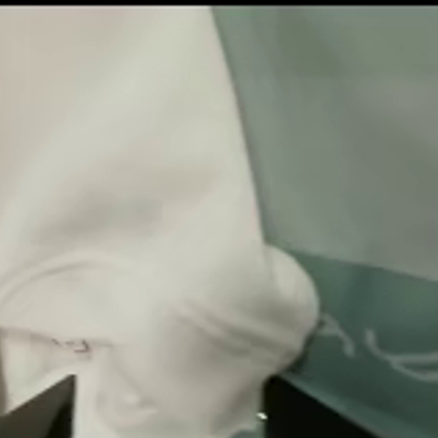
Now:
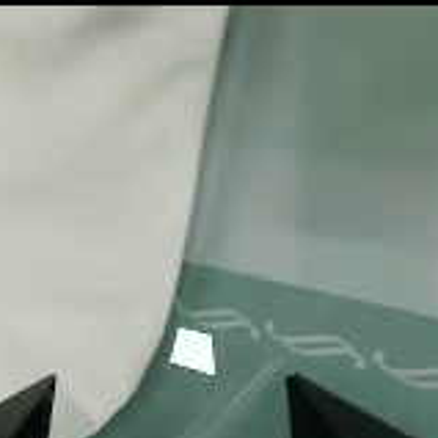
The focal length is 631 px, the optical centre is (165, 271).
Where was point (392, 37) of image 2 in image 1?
out of view
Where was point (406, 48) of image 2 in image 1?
out of view
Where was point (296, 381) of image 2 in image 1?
on the gripper
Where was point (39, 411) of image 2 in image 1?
on the gripper
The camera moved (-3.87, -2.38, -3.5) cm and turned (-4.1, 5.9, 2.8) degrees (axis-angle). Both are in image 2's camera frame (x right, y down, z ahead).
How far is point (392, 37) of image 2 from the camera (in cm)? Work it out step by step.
In image 1: out of view, so can't triangulate
Depth ≈ 15.4 cm
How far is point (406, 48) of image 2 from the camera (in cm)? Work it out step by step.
In image 1: out of view, so can't triangulate
Depth ≈ 15.3 cm
